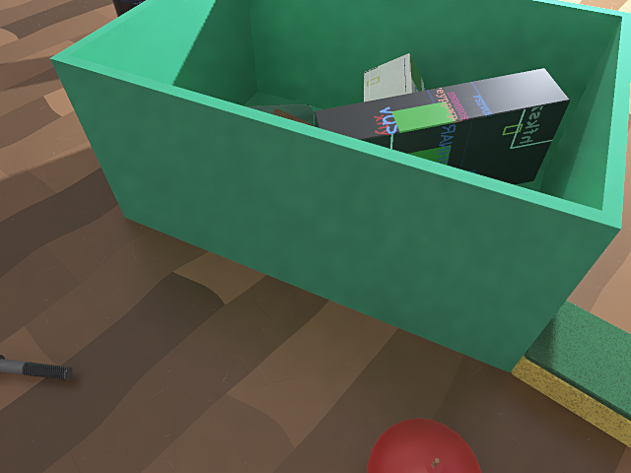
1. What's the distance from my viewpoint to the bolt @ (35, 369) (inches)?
It's about 13.6in away.
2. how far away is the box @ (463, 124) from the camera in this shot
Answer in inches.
Looks like 13.4in.
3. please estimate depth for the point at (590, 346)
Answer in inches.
I'd say 13.1in.
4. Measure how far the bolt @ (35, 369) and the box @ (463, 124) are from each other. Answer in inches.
Close to 14.6in.
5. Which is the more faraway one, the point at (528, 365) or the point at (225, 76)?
It's the point at (225, 76).
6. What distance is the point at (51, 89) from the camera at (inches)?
I'd estimate 24.1in.
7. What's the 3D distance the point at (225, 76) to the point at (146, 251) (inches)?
Around 8.8in, point to point.
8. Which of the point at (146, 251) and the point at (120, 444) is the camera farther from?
The point at (146, 251) is deeper.
